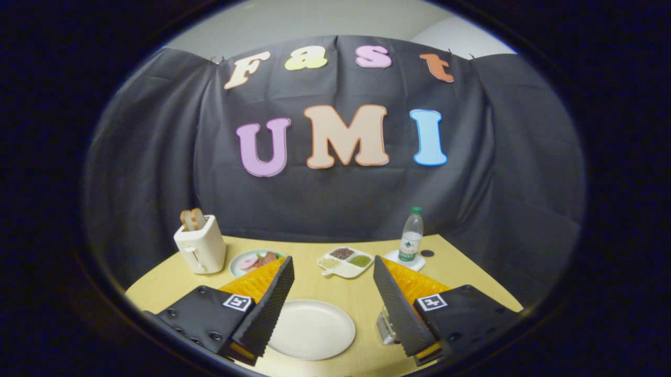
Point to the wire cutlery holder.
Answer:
(386,327)

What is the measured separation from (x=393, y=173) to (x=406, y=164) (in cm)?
7.3

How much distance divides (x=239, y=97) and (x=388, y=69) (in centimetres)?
77.9

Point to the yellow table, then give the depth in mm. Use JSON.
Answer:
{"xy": [361, 294], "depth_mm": 372}

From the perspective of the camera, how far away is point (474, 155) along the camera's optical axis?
667 mm

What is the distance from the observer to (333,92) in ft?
2.110

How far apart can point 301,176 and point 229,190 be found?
0.390m

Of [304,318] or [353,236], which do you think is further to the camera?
[353,236]

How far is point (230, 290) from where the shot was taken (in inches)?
2.88

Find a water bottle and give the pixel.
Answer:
(410, 239)

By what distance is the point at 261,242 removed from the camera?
26.45 inches

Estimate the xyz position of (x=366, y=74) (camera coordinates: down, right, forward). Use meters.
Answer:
(-0.662, 0.128, 0.616)

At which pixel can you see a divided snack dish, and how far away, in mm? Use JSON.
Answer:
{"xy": [346, 260], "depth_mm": 527}

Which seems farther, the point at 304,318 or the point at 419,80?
the point at 419,80

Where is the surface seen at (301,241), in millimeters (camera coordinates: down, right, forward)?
(255, -183, 796)

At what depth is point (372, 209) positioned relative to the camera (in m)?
0.750

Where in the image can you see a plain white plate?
(312, 329)

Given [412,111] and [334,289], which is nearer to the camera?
[334,289]

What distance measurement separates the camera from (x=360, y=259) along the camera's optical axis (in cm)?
53.2

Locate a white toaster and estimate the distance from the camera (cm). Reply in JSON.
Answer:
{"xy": [201, 251], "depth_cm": 34.3}

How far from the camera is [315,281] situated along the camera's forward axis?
42.9 cm

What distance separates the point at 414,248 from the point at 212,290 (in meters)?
0.515

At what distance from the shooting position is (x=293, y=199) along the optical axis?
75.0cm
